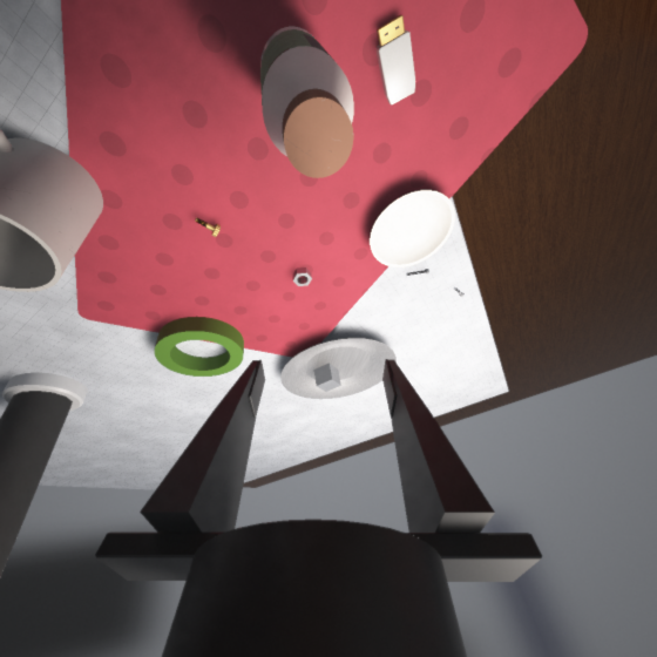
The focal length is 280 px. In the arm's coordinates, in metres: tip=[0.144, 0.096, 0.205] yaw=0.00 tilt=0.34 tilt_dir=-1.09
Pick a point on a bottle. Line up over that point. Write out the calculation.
Bottle: at (313, 108)
Going straight down, the gripper lands at: (294, 198)
Gap right in the picture ≈ 0.007 m
Gap up in the picture ≈ 0.098 m
Picture right, in the arm's axes = (cos(yaw), sin(yaw)) = (cos(0.00), sin(0.00)) = (1.000, 0.000)
Picture up, in the arm's axes = (-sin(yaw), cos(yaw)) = (0.000, 1.000)
Move = gap right * picture right + gap up * picture up = 0.007 * (1.000, 0.000) + 0.098 * (0.000, 1.000) = (0.007, 0.098) m
Target = tip + move = (0.144, 0.096) + (0.007, 0.098) = (0.151, 0.194) m
Length of the move = sqrt(0.007^2 + 0.098^2) = 0.098 m
Lined up before moving (within 0.02 m)? 0.098 >= 0.02, so no
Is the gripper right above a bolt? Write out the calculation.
Bolt: at (209, 227)
Going straight down, the gripper lands at: (294, 198)
Gap right in the picture ≈ -0.082 m
Gap up in the picture ≈ -0.015 m
Picture right, in the arm's axes = (cos(yaw), sin(yaw)) = (cos(0.00), sin(0.00)) = (1.000, 0.000)
Picture up, in the arm's axes = (-sin(yaw), cos(yaw)) = (0.000, 1.000)
Move = gap right * picture right + gap up * picture up = -0.082 * (1.000, 0.000) + (-0.015) * (0.000, 1.000) = (-0.082, -0.015) m
Target = tip + move = (0.144, 0.096) + (-0.082, -0.015) = (0.062, 0.081) m
Length of the move = sqrt((-0.082)^2 + (-0.015)^2) = 0.083 m
Lined up (within 0.02 m)? 0.083 >= 0.02, so no
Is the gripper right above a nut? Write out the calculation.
Nut: at (299, 273)
Going straight down, the gripper lands at: (294, 198)
Gap right in the picture ≈ -0.004 m
Gap up in the picture ≈ -0.082 m
Picture right, in the arm's axes = (cos(yaw), sin(yaw)) = (cos(0.00), sin(0.00)) = (1.000, 0.000)
Picture up, in the arm's axes = (-sin(yaw), cos(yaw)) = (0.000, 1.000)
Move = gap right * picture right + gap up * picture up = -0.004 * (1.000, 0.000) + (-0.082) * (0.000, 1.000) = (-0.004, -0.082) m
Target = tip + move = (0.144, 0.096) + (-0.004, -0.082) = (0.140, 0.014) m
Length of the move = sqrt((-0.004)^2 + (-0.082)^2) = 0.082 m
Lined up (within 0.02 m)? 0.082 >= 0.02, so no
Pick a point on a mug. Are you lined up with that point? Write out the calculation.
Mug: at (43, 210)
Going straight down, the gripper lands at: (294, 198)
Gap right in the picture ≈ -0.159 m
Gap up in the picture ≈ 0.040 m (measured in the arm's xy plane; from this camera angle, the point appears below the landing spot)
Picture right, in the arm's axes = (cos(yaw), sin(yaw)) = (cos(0.00), sin(0.00)) = (1.000, 0.000)
Picture up, in the arm's axes = (-sin(yaw), cos(yaw)) = (0.000, 1.000)
Move = gap right * picture right + gap up * picture up = -0.159 * (1.000, 0.000) + 0.040 * (0.000, 1.000) = (-0.159, 0.040) m
Target = tip + move = (0.144, 0.096) + (-0.159, 0.040) = (-0.015, 0.136) m
Length of the move = sqrt((-0.159)^2 + 0.040^2) = 0.164 m
Lined up (within 0.02 m)? 0.164 >= 0.02, so no
